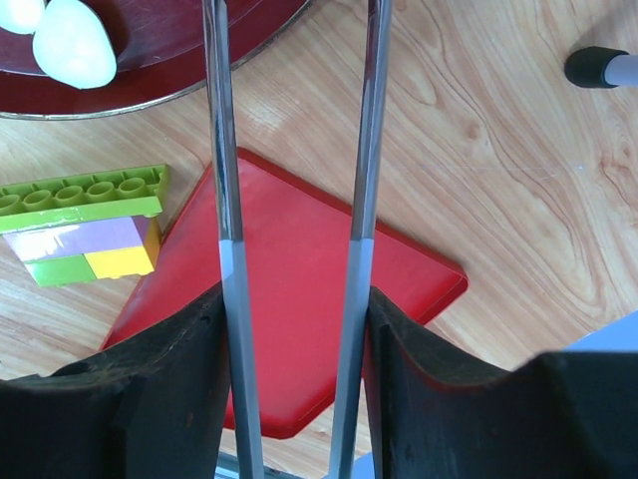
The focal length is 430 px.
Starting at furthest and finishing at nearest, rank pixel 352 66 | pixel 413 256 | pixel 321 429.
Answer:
pixel 321 429 → pixel 413 256 → pixel 352 66

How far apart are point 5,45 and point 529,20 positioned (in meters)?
0.241

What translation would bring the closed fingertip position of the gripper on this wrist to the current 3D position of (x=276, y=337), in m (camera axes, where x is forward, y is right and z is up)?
(0.185, -0.026, -0.059)

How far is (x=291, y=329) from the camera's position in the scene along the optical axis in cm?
33.1

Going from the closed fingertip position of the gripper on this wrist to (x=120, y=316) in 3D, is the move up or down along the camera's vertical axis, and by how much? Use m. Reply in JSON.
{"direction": "down", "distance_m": 0.037}

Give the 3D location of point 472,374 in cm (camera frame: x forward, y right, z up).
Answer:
(7.1, 2.5, -2.2)

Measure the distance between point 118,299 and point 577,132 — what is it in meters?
0.310

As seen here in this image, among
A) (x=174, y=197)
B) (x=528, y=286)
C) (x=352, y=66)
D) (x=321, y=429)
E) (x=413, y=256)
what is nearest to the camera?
(x=352, y=66)

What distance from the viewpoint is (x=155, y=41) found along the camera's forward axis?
187 mm

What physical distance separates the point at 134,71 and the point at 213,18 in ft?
0.356

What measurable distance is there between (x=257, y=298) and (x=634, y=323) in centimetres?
35.5

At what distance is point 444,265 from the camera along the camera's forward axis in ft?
0.972

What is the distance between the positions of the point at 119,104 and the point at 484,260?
0.254 meters

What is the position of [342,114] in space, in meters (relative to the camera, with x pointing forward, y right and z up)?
(0.226, 0.012, 0.066)

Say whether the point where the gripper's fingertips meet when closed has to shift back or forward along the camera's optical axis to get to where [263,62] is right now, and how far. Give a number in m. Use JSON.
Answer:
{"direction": "forward", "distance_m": 0.055}

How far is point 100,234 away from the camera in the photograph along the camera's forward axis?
8.49 inches

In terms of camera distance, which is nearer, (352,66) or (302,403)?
(352,66)

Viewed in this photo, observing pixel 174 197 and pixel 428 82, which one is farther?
pixel 174 197

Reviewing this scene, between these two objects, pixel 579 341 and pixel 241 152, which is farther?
pixel 579 341

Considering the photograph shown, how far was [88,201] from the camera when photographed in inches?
8.58

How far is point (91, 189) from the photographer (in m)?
0.217

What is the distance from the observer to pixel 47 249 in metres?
0.217

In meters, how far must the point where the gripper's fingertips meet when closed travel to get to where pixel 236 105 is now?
0.113

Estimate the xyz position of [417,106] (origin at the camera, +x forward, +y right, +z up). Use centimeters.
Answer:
(22.8, 5.3, 7.1)

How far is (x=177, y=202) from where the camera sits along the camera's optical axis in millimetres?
246

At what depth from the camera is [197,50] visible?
190 millimetres

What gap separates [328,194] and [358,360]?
0.485ft
